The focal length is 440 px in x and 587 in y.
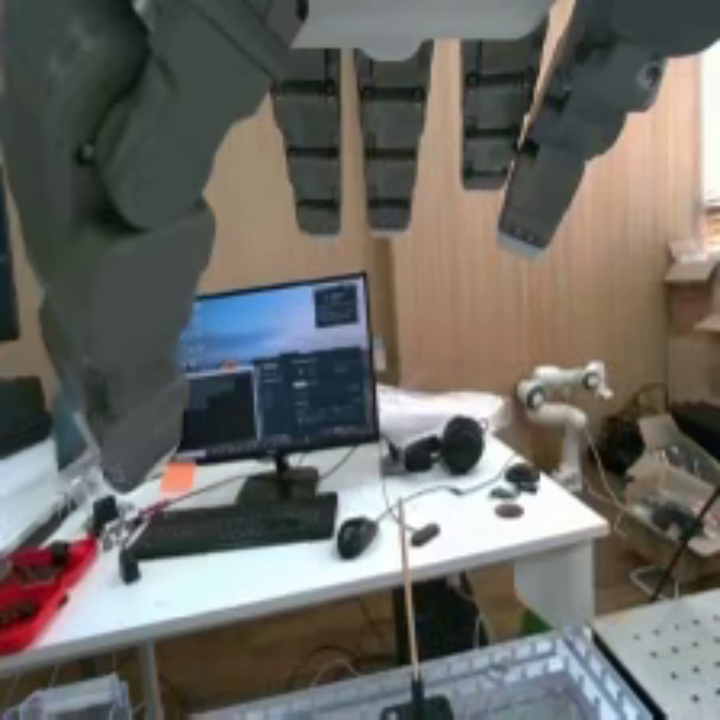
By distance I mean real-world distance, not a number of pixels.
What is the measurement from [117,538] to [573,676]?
3.154 feet

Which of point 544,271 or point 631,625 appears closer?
point 631,625

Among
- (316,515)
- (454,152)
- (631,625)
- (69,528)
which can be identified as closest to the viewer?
(631,625)

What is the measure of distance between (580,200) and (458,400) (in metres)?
2.058

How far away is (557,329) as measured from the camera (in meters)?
2.824

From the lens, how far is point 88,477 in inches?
43.99

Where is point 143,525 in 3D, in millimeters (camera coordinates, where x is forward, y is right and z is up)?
(1045, -530, -301)

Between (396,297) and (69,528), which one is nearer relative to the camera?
(69,528)

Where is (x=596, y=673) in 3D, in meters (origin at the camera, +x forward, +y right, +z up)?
(0.452, 0.239, -0.246)

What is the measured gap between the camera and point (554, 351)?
2832mm

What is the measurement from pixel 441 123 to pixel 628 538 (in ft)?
6.416

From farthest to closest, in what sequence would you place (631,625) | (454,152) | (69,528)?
1. (454,152)
2. (69,528)
3. (631,625)

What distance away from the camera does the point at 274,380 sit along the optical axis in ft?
3.671

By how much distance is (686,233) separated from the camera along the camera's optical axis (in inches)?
114.96

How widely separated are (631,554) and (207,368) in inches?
82.00

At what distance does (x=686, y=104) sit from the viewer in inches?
112.43

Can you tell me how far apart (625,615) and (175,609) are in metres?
0.685

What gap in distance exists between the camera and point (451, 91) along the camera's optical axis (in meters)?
2.570

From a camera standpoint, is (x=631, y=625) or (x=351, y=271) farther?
(x=351, y=271)

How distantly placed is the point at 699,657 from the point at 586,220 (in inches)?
107.56

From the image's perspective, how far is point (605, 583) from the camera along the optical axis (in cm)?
195.6

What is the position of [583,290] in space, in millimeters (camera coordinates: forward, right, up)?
(2836, 1413, 330)

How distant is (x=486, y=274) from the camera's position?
8.897 feet
